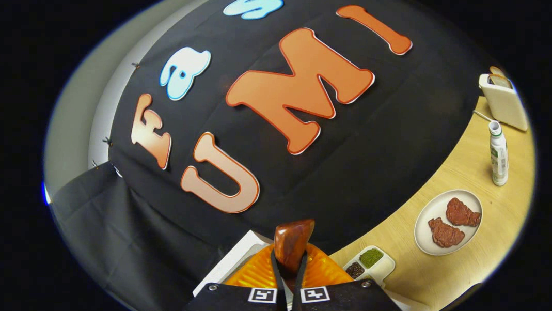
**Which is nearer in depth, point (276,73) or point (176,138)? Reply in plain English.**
It's point (276,73).

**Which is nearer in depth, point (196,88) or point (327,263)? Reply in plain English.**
It's point (327,263).

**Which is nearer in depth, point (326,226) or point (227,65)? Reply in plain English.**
It's point (227,65).

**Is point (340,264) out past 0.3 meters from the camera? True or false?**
true

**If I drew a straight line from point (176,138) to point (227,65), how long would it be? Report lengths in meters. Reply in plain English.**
I'd say 0.345 meters.

